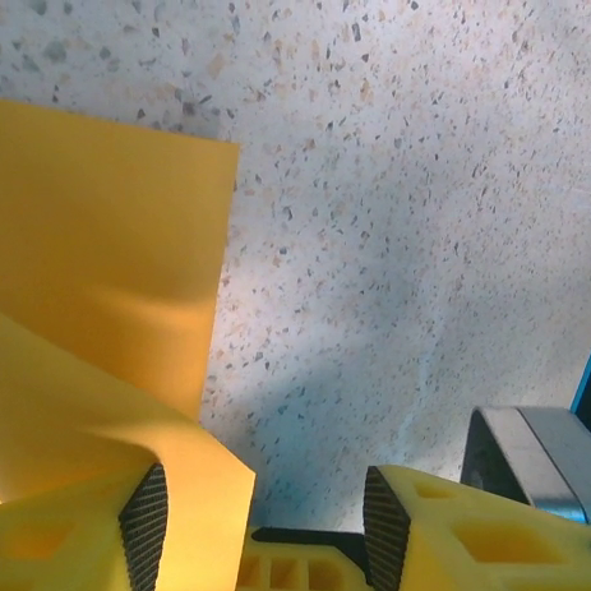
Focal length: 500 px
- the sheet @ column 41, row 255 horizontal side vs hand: left
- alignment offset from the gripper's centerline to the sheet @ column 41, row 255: 40 mm to the left, 41 mm up
